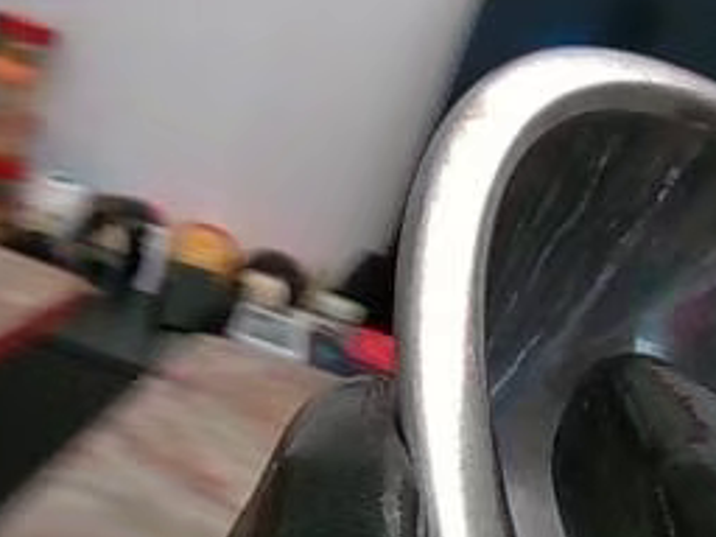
What's the distance to point [627, 323] from the camera position in cm? Round it. Leave out the unit.
16
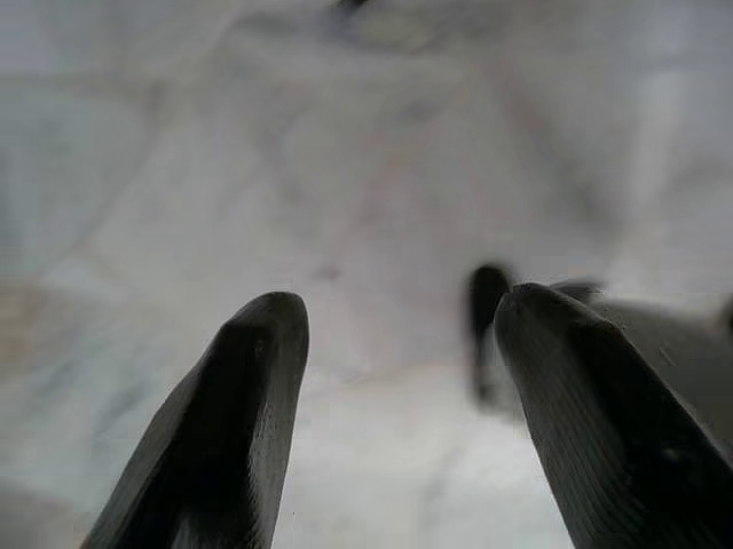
What's the distance to point [286, 80] from the camera position in cm? Round it. Leave out the unit.
77
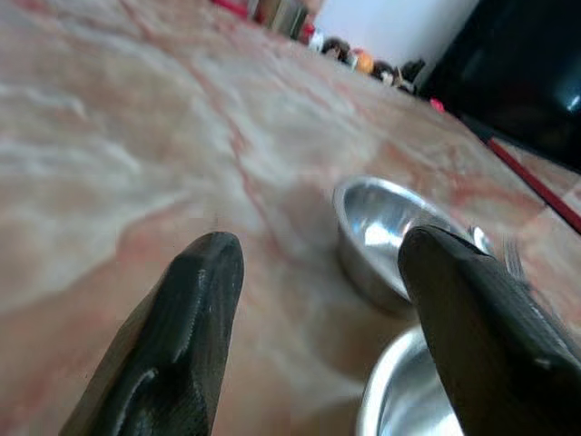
What's the distance to point [536, 260] from the camera position in cm? Round it. Leave out the unit.
40
